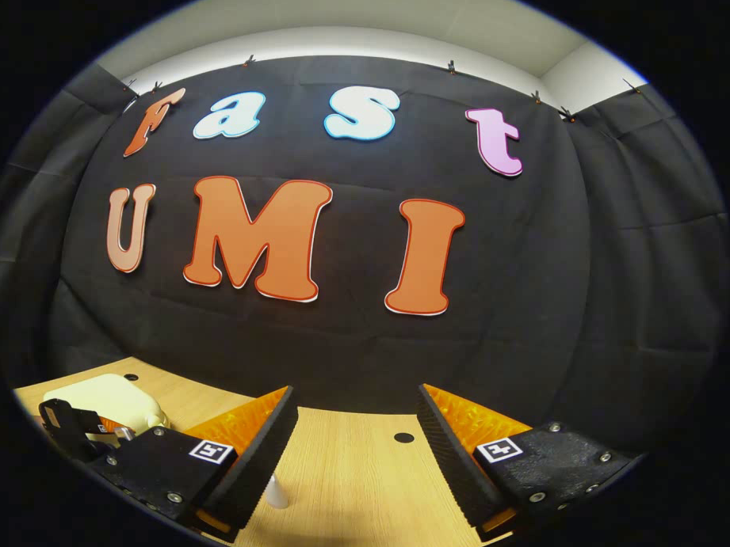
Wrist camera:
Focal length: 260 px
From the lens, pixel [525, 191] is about 53.3 cm away.
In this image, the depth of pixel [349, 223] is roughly 51.9 cm.
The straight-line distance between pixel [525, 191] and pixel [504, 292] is 30.7 cm.
